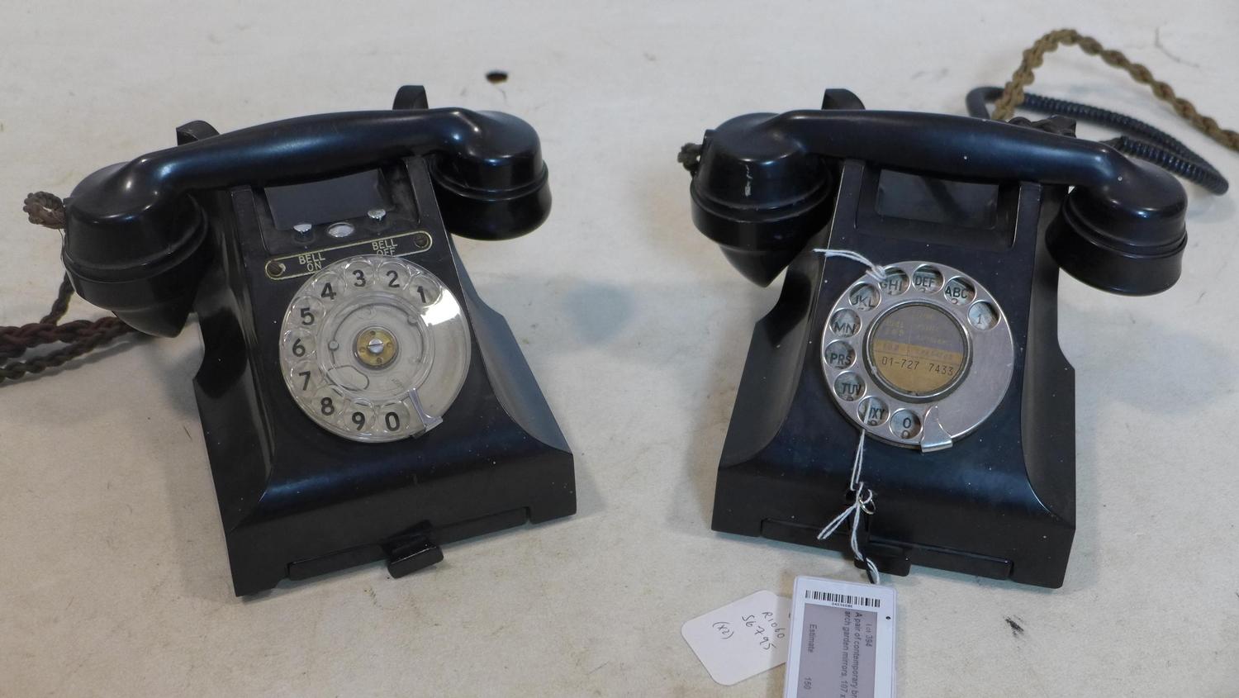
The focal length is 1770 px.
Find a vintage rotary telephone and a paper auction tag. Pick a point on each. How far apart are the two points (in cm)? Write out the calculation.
Vintage rotary telephone: at (337, 329), depth ≈ 73.1 cm
Paper auction tag: at (741, 638), depth ≈ 72.8 cm
Offset across the image ≈ 21.0 cm
Depth offset = 73.1 - 72.8 = 0.3 cm
Distance = √(offset across the image² + depth offset²) = √(21.0² + 0.3²) = 21.0 cm
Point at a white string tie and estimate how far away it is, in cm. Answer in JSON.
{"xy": [856, 512], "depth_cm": 72.5}
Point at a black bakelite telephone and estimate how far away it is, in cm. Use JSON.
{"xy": [919, 324], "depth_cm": 73.5}
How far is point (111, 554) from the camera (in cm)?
75.7
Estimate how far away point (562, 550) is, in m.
0.764
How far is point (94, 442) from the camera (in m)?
0.814
